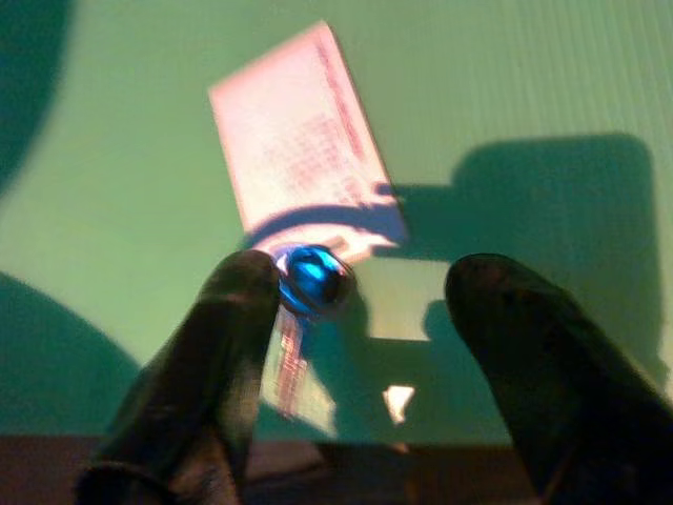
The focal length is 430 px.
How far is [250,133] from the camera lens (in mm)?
147

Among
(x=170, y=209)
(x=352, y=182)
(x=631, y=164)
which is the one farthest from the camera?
(x=170, y=209)

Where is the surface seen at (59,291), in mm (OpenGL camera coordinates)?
(-113, -18, -172)

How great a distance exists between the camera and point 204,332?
0.227ft

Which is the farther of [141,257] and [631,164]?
[141,257]

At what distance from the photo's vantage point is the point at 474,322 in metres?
0.093

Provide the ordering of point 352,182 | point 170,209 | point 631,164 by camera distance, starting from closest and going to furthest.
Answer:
point 631,164 < point 352,182 < point 170,209

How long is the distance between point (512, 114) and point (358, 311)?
72 millimetres

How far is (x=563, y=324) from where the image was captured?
6.9 cm

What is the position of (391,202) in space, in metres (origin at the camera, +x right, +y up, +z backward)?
(0.016, 0.013, -0.128)

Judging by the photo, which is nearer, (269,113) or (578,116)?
(578,116)

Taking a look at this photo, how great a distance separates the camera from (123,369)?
156 millimetres

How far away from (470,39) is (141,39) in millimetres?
131

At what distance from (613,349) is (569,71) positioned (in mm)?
85

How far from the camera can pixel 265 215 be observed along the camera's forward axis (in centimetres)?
14.1

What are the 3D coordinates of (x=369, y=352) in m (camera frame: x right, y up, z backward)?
(0.010, -0.031, -0.126)

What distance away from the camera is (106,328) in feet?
0.528

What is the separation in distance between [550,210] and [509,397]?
0.185 ft

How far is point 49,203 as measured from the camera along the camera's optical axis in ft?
0.592

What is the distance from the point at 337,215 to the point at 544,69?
0.235 feet

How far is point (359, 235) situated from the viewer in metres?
0.130

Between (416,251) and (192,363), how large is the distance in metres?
0.077

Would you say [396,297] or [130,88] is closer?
[396,297]
